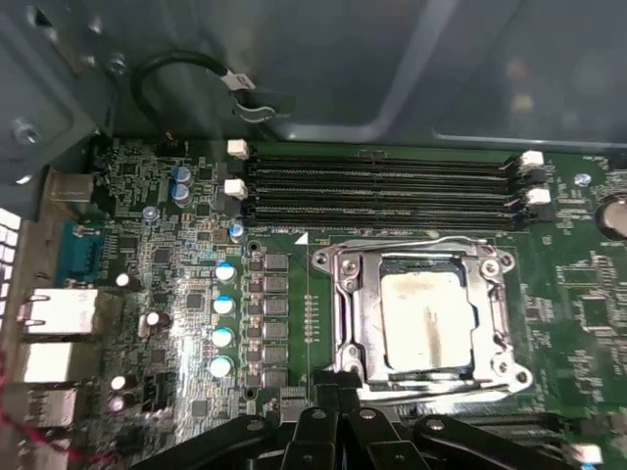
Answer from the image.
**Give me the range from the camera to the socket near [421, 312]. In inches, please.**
7.1 in

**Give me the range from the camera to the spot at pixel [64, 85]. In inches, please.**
4.9 in

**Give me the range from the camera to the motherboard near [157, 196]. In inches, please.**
7.5 in

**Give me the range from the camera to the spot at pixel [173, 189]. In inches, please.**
7.2 in

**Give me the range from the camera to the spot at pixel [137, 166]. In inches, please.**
7.6 in

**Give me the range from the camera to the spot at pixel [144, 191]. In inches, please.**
7.5 in

